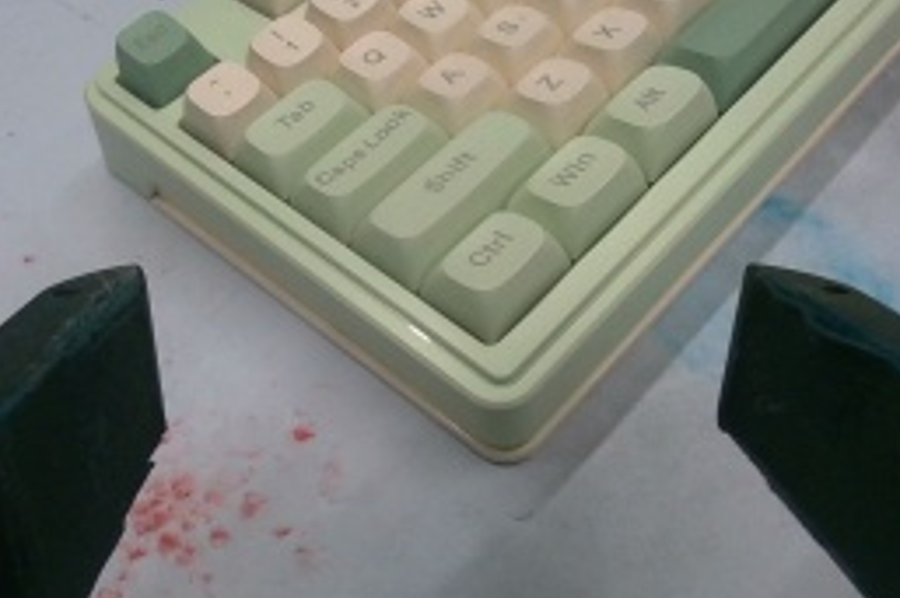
(1) If the green space bar is pushed straight away from the Ctrl key at <502, 267>, which way does the green space bar slide in the image, right or left?
Solution: right
(2) Consider two statements: the green space bar is to the right of the Ctrl key at <502, 267>, and the green space bar is to the left of the Ctrl key at <502, 267>. Which statement holds, the first claim or the second claim?
Solution: the first claim
